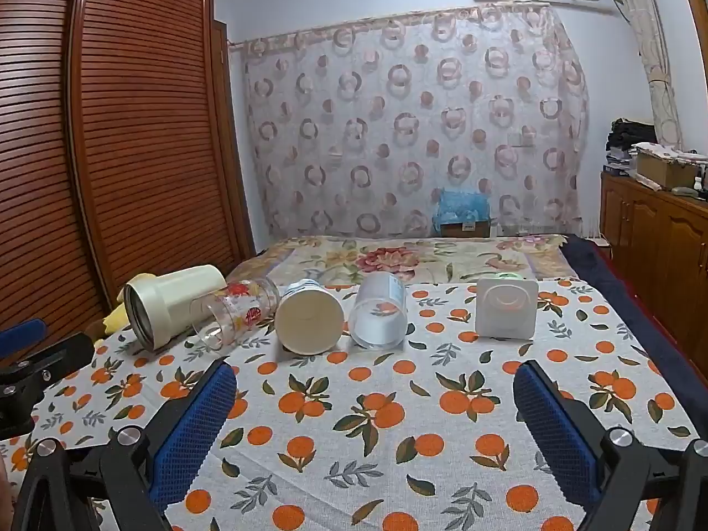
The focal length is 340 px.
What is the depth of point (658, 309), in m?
1.238
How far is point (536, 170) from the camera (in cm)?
194.8
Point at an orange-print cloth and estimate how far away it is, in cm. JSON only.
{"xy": [359, 482], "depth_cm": 19.3}
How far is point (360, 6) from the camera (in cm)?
180.2
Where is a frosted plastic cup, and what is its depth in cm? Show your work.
Position in the image: (377, 319)
Opposite edges: (352, 310), (406, 310)
Span in pixels = 406 - 352 = 54 px
Actual span: about 5.3 cm
Distance = focal length * actual span / span in pixels = 340 * 5.3 / 54 = 33.4 cm
